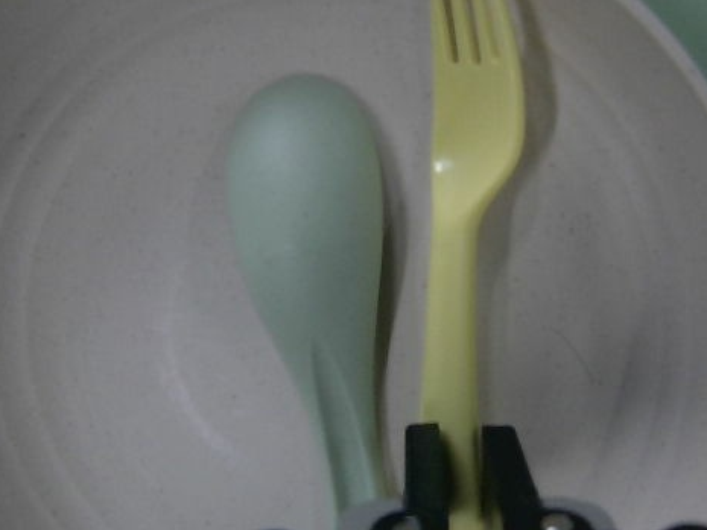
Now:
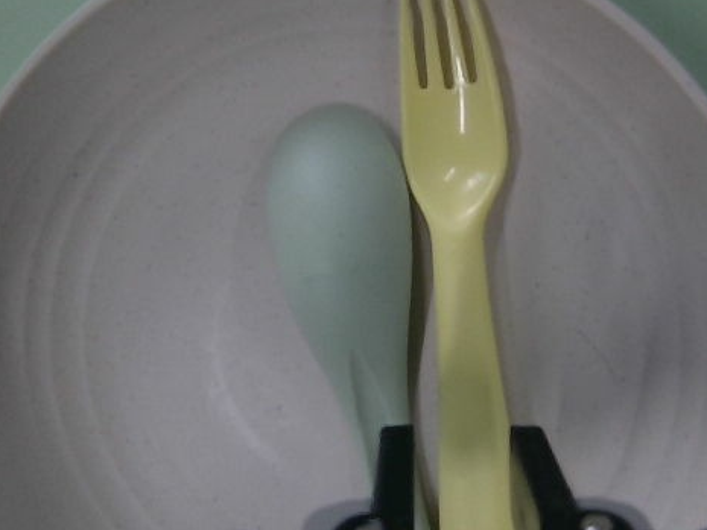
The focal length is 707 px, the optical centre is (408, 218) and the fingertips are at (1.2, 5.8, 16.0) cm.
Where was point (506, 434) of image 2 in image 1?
[477, 433]
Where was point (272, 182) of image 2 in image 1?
[235, 155]
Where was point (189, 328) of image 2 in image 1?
[140, 307]
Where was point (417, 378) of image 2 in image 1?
[384, 372]
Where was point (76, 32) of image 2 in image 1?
out of view
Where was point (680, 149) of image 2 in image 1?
[677, 141]
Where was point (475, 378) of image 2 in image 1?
[452, 374]
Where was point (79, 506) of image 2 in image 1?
[14, 492]
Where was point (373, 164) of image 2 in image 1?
[343, 141]
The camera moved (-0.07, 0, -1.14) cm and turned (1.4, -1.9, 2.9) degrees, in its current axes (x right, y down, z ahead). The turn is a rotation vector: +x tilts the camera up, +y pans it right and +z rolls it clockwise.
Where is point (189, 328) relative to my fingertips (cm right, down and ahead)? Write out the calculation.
Match in image 1: (140, 307)
Lens distortion: small
Corrected for the turn = (140, 307) rotated by (-1.4, 1.9, -2.9) degrees = (171, 336)
Parallax in x = 171 - 189 = -18 px
Pixels from centre = 171 - 408 = -237 px
Depth = (focal length · move right - pixels from centre · move ahead) / parallax = (707 · (-0.07) - (-237) · (-1.14)) / (-18) = (-49.49 - 270.18) / (-18) = -319.67 / (-18) = 17.8 cm
Right of the camera = (x - centre x) · depth / focal length = (189 - 408) · 17.8 / 707 = -5.5 cm
Down from the camera = (y - centre y) · depth / focal length = (328 - 218) · 17.8 / 707 = 2.8 cm
Offset = (right, down, depth) - fingertips = (-5.5, 2.8, 17.8) - (1.2, 5.8, 16.0) = (-6.7, -3.0, 1.8) cm
Between the fingers? no
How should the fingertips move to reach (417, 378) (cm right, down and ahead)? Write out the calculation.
Match in image 1: (384, 372)
Lens distortion: small, but the point shifts too little to triangulate reliably
Depth ≈ 17.7 cm
Right of the camera = (x - centre x) · depth / focal length = (417 - 408) · 17.7 / 707 = 0.2 cm
Down from the camera = (y - centre y) · depth / focal length = (378 - 218) · 17.7 / 707 = 4.0 cm
Offset = (right, down, depth) - fingertips = (0.2, 4.0, 17.7) - (1.2, 5.8, 16.0) = (-1.0, -1.8, 1.7) cm
Between the fingers? no
